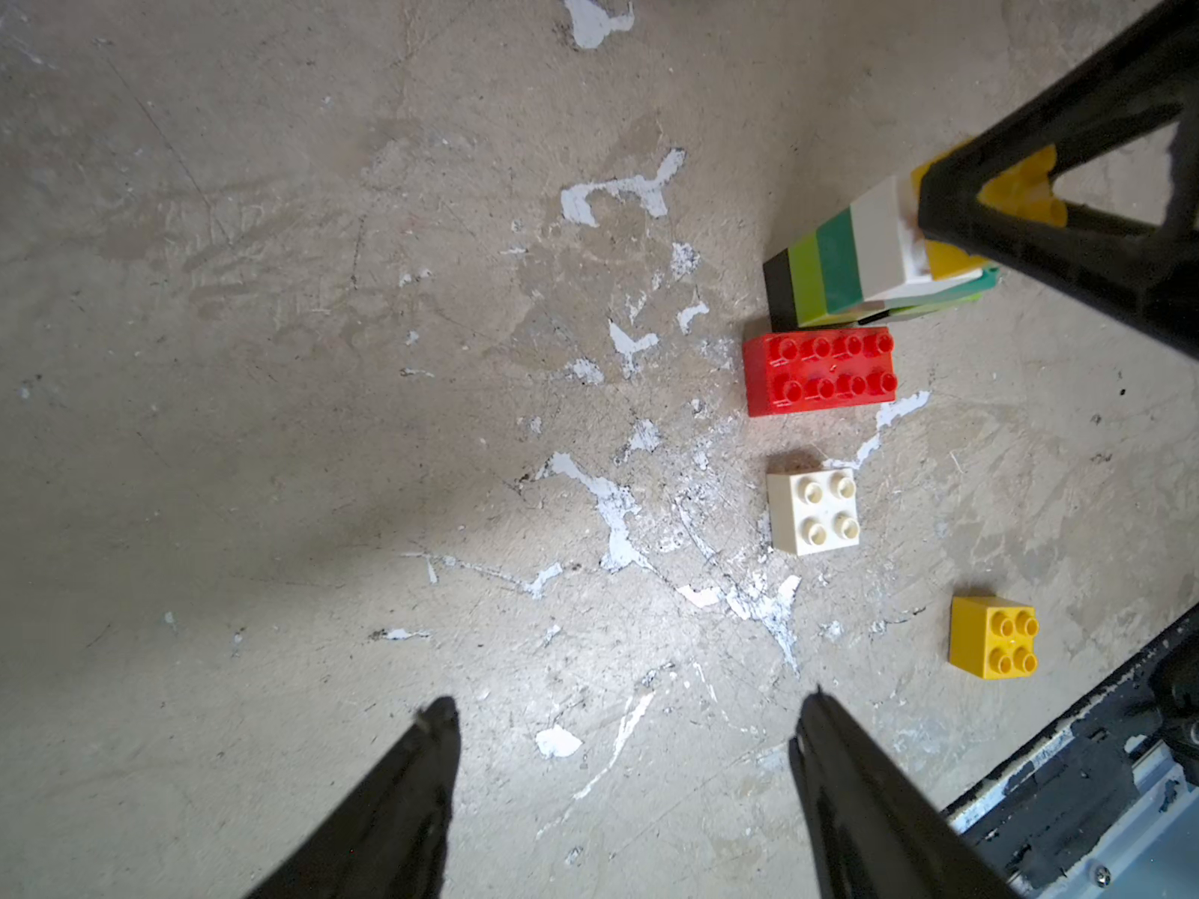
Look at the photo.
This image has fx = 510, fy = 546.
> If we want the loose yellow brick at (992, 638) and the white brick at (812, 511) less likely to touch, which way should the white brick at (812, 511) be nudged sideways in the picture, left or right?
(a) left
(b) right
(a) left
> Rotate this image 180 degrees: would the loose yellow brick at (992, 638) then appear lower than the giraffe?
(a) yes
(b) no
(b) no
